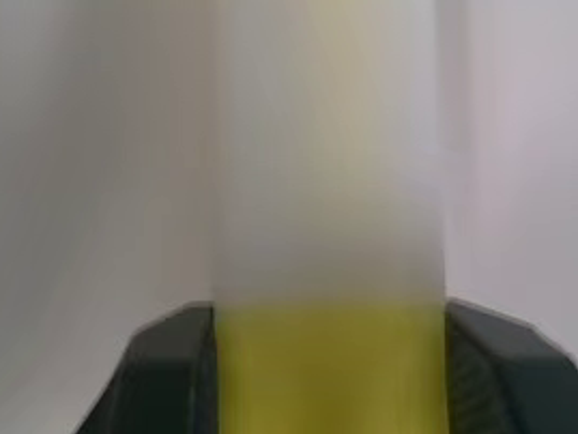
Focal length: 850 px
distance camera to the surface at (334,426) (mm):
84
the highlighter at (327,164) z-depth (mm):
89
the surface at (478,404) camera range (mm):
77
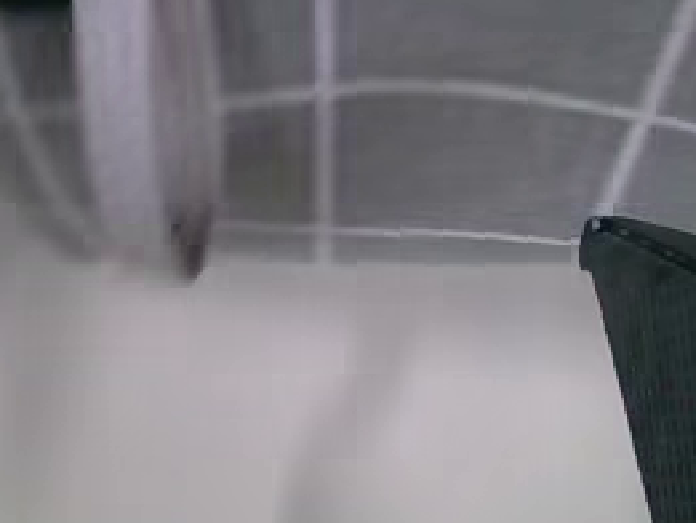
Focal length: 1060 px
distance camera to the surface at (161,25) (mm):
111
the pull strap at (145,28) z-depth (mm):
107
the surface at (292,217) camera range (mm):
178
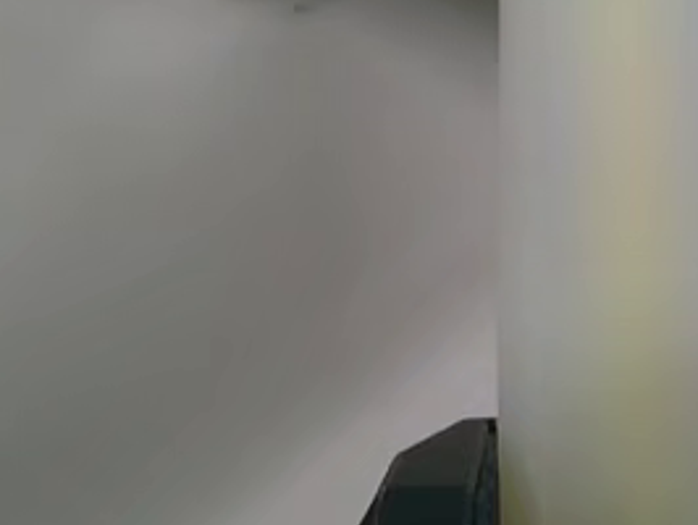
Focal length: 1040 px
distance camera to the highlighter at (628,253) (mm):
91
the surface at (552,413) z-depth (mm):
87
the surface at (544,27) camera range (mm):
102
